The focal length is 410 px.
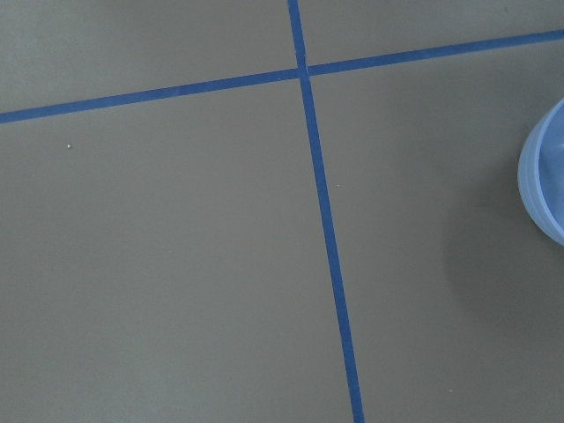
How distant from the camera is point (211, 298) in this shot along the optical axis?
1.279ft

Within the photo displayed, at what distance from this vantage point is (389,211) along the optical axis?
15.41 inches

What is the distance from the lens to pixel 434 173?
39.2 centimetres

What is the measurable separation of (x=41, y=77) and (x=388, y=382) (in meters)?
0.446

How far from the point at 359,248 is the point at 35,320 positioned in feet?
1.040

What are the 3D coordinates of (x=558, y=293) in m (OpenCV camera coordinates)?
(0.262, 0.077, 0.387)

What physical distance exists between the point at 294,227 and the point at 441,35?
0.235 m

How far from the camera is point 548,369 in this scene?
384 mm

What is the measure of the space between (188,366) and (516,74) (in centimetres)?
42.2

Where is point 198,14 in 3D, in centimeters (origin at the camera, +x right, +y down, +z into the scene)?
(-8.2, -19.5, 40.0)

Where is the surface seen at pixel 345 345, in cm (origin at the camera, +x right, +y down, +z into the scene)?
(6.0, 12.6, 38.7)

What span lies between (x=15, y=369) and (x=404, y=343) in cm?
37.2

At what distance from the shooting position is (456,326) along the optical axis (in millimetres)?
387

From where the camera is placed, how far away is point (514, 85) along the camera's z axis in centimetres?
39.5

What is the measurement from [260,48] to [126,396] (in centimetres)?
35.7

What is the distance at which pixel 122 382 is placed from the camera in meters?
0.388

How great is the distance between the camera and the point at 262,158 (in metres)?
0.394

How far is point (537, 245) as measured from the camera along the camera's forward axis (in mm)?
389
